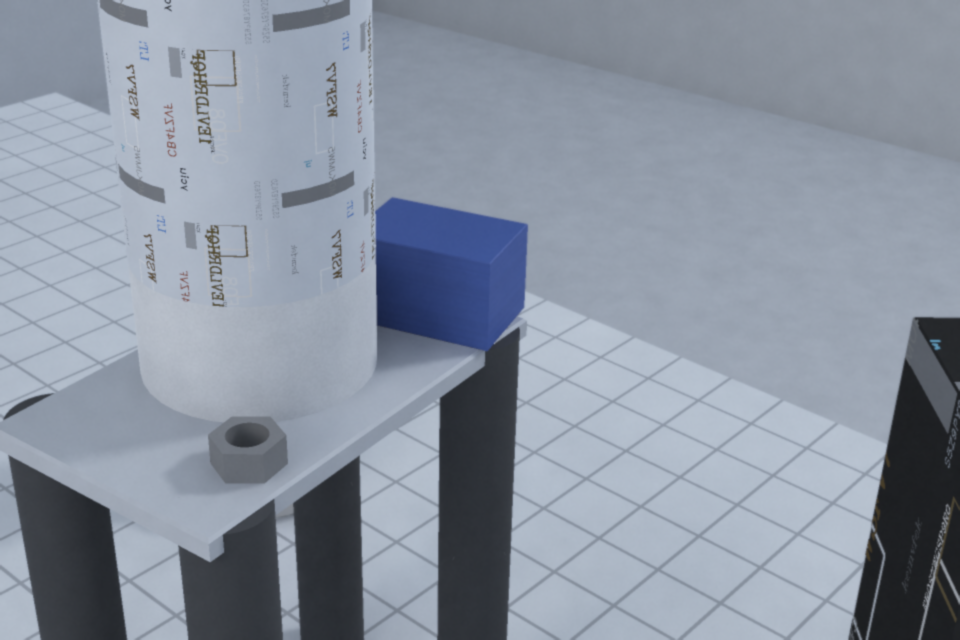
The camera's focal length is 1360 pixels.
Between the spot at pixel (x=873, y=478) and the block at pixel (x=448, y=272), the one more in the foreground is the block at pixel (x=448, y=272).
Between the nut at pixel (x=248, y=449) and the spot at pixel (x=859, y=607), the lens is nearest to the nut at pixel (x=248, y=449).
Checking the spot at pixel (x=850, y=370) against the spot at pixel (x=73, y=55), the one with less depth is the spot at pixel (x=850, y=370).
